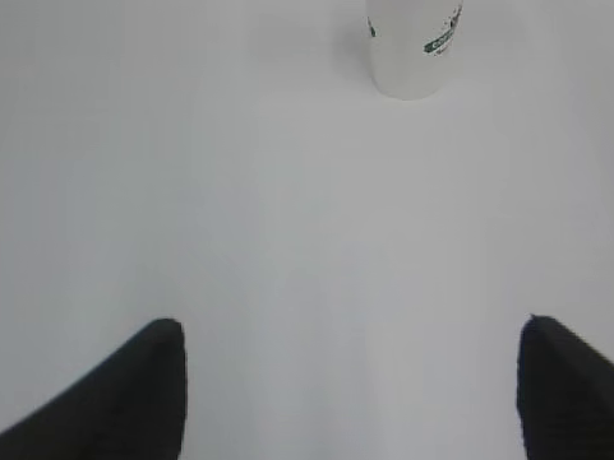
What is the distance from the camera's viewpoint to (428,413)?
35.9cm

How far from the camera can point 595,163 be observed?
0.459m

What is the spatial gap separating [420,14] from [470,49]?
0.133 metres

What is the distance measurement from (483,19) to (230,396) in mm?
404

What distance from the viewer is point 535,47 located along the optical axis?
538mm

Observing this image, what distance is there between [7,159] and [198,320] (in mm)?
210

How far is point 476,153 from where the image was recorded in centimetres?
47.2

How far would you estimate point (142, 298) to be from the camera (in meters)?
0.412

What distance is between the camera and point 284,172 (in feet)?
1.539

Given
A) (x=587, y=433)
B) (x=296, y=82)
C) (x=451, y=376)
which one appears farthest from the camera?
(x=296, y=82)

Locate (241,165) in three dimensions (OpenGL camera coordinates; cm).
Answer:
(-4.9, 4.9, -47.6)

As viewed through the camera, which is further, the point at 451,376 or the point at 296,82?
the point at 296,82

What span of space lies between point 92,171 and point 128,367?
406mm

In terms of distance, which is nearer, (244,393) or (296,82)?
(244,393)

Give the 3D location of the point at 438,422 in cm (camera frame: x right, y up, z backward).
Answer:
(7.4, -10.8, -35.5)

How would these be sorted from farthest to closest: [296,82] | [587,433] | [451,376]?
[296,82] > [451,376] > [587,433]

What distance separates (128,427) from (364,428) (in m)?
0.281

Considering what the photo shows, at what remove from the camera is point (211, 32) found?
1.863 feet

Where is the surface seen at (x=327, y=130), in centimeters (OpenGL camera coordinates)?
(1.6, 7.9, -49.3)

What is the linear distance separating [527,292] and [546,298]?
12mm

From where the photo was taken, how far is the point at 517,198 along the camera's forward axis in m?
0.445

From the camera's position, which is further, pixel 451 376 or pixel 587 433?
pixel 451 376

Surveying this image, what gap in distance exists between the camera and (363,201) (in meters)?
0.450
